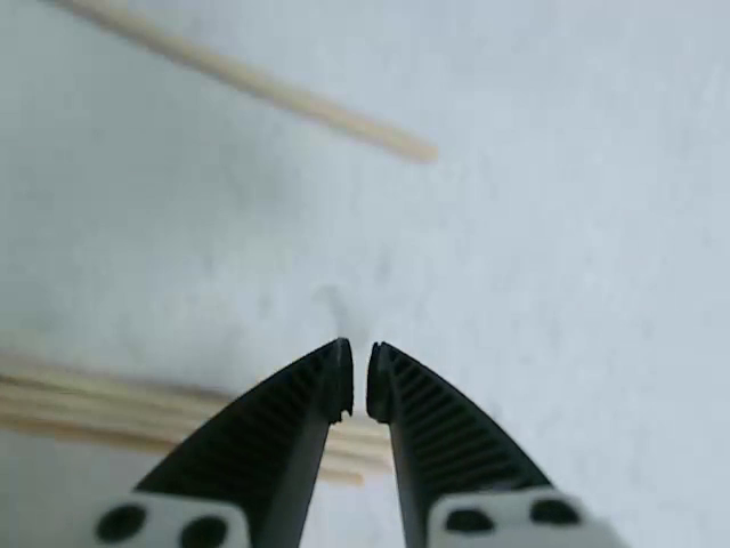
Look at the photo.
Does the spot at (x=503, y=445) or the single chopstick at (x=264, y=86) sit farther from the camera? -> The single chopstick at (x=264, y=86)
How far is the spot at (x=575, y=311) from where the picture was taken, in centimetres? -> 22.4 centimetres
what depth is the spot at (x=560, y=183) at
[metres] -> 0.219 metres
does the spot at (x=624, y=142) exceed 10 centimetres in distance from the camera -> Yes
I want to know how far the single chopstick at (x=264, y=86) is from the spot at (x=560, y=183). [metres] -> 0.129 metres
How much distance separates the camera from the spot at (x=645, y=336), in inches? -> 9.0 inches
